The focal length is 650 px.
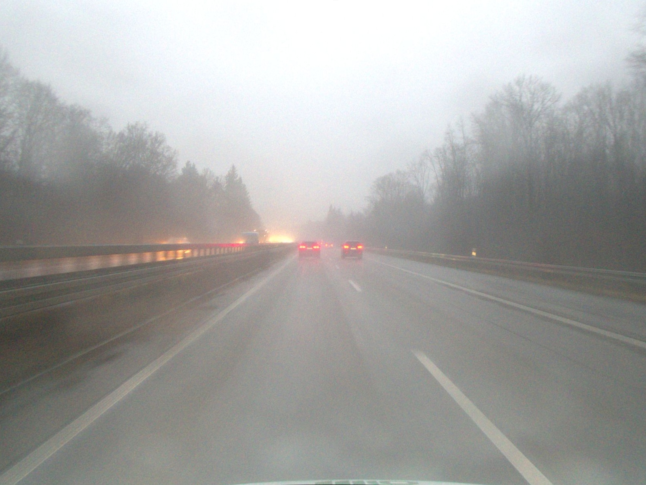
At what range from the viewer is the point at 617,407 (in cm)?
612

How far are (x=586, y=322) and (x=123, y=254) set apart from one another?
32.2 ft

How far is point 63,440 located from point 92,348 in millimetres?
3518

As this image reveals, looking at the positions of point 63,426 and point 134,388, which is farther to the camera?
point 134,388

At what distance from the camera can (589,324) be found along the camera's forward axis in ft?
41.0

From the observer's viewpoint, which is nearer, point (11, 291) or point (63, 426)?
point (63, 426)

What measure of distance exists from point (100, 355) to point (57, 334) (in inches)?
45.4

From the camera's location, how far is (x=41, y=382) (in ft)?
22.8

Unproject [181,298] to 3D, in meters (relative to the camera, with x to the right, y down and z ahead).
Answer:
(-3.20, 1.20, 14.79)

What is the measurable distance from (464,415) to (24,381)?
434cm

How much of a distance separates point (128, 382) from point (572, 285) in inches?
820

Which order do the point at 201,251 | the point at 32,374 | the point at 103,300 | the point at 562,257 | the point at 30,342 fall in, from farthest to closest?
the point at 562,257 → the point at 201,251 → the point at 103,300 → the point at 30,342 → the point at 32,374

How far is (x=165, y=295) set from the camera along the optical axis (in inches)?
602

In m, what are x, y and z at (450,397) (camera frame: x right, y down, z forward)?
(1.25, 1.45, 6.38)

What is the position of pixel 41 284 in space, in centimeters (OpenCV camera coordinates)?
(-457, 64, 1065)

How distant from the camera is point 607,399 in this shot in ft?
20.7

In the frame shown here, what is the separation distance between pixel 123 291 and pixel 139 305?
5.55ft

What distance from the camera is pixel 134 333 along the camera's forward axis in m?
10.1

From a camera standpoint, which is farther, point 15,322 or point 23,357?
point 15,322

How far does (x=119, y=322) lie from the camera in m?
10.2

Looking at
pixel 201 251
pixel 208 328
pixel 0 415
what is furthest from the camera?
pixel 201 251

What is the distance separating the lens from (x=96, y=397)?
6363mm

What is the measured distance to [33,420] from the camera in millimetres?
5656
